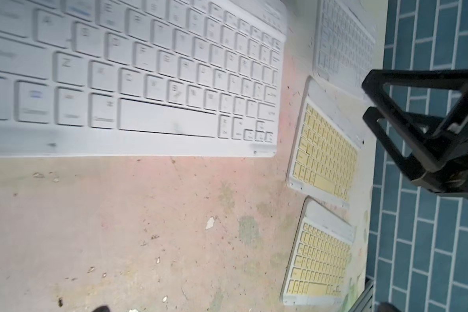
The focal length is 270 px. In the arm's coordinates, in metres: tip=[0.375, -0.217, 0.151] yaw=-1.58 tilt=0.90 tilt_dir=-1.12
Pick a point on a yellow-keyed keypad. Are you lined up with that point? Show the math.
Yellow-keyed keypad: pixel (321, 260)
Spot straight below the gripper: (97, 218)
Error right in the image ≈ 0.347 m
Error up in the image ≈ -0.160 m
Image right, in the arm's axes = (cos(yaw), sin(yaw)) = (cos(-1.58), sin(-1.58)) = (-0.009, -1.000)
Image up, in the arm's axes = (-sin(yaw), cos(yaw)) = (1.000, -0.009)
Move = error right × image right + error up × image up = 0.347 × (-0.009, -1.000) + (-0.160) × (1.000, -0.009) = (-0.163, -0.346) m
Target = tip + move = (0.375, -0.217) + (-0.163, -0.346) = (0.212, -0.563) m
Length of the move = √((-0.163)² + (-0.346)²) = 0.382 m
Lined up (within 0.02 m)? 0.382 ≥ 0.02, so no
